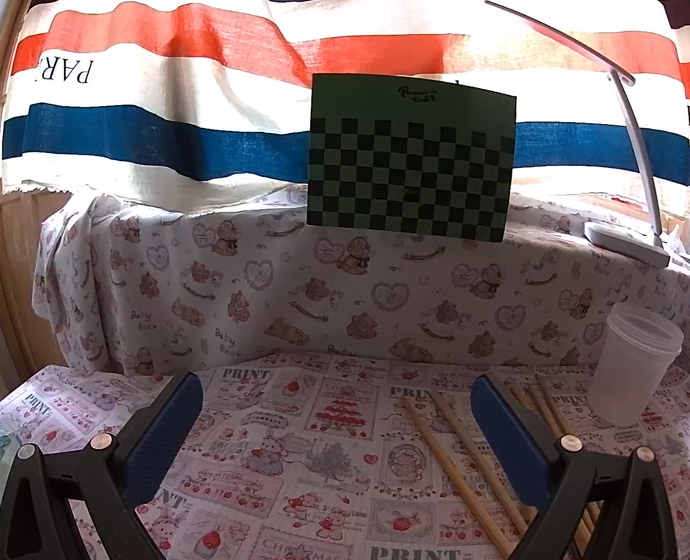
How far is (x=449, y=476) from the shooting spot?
0.184 m

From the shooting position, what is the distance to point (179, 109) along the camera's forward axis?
0.911ft

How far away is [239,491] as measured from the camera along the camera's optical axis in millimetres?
163

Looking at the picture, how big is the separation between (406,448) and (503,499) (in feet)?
0.281

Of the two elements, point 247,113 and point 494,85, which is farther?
point 494,85

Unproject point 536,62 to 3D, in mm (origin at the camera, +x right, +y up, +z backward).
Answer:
(264, 296, -295)

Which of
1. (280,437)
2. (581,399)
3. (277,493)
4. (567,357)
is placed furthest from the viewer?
(567,357)

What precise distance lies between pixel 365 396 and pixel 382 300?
93mm

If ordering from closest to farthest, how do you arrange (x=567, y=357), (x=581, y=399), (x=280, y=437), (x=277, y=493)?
(x=277, y=493), (x=280, y=437), (x=581, y=399), (x=567, y=357)

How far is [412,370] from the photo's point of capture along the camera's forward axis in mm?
312

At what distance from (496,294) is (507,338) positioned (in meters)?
0.056

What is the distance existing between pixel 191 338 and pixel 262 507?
245 millimetres

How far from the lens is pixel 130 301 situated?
32.4 cm

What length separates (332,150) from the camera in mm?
242

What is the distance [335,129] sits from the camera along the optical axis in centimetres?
23.5

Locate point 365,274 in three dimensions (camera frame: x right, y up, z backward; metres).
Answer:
(0.020, 0.005, -0.299)

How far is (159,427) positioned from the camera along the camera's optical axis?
0.067m

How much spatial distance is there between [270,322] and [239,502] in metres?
0.191

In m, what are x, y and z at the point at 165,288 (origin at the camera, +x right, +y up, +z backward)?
(-0.210, -0.009, -0.330)

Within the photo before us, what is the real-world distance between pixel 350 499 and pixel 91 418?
233 mm

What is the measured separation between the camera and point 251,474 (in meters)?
0.178

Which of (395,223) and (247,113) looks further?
(247,113)

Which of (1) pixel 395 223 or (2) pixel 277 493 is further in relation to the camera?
(1) pixel 395 223
